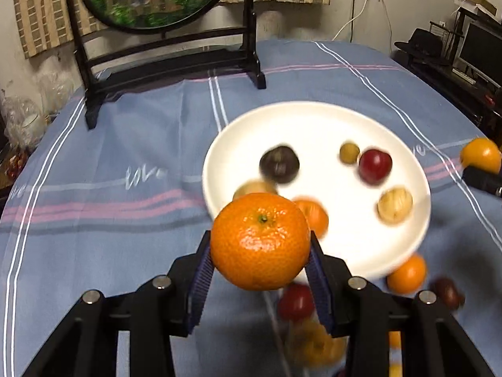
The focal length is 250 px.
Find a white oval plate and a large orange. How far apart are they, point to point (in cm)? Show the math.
White oval plate: at (372, 247), depth ≈ 21.4 cm
Large orange: at (316, 216), depth ≈ 20.4 cm
Gap in the image plane ≈ 7.1 cm
Depth gap = 21.4 - 20.4 = 1.0 cm
Total distance = sqrt(gap in the image plane^2 + depth gap^2) = sqrt(7.1^2 + 1.0^2) = 7.2 cm
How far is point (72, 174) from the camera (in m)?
0.279
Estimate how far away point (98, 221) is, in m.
0.231
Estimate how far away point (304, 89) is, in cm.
43.2
